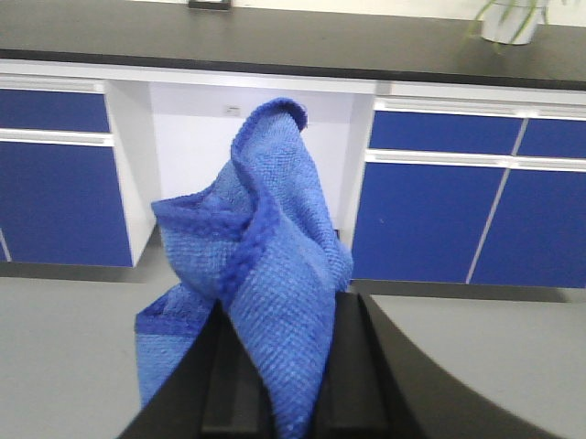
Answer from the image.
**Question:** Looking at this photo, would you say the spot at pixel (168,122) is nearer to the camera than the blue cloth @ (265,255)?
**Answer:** no

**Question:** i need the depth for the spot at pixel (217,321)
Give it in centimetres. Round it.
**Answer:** ~10cm

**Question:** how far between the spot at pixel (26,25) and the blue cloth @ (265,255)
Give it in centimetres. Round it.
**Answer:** ~150cm

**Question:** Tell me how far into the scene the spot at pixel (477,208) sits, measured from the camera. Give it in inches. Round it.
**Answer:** ~52in

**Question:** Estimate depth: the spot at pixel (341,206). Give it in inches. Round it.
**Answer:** ~67in

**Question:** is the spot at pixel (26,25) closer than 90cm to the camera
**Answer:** no

